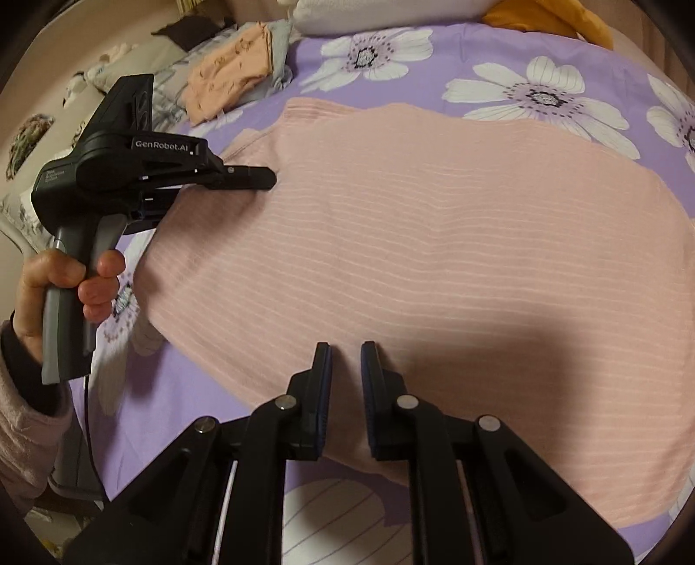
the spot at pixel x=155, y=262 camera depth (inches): 6.3
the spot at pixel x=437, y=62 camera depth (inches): 10.7
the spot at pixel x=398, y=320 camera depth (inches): 4.7
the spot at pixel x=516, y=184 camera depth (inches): 5.3
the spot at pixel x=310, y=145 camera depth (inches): 7.9
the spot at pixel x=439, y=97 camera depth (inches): 8.7
